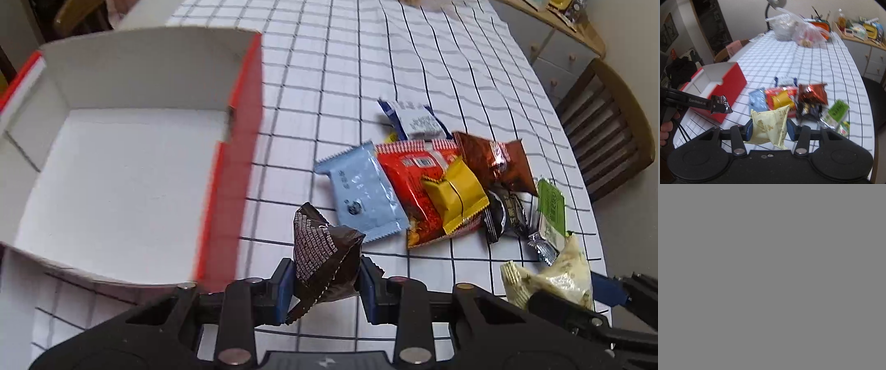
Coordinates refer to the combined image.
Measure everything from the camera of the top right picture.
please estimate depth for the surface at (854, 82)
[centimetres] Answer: 30.7
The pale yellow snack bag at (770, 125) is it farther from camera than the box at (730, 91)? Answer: no
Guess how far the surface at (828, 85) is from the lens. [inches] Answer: 13.0
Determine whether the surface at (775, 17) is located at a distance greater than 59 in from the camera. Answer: no
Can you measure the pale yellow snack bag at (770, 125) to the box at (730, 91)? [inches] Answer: 10.8
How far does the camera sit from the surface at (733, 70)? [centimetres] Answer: 35.4
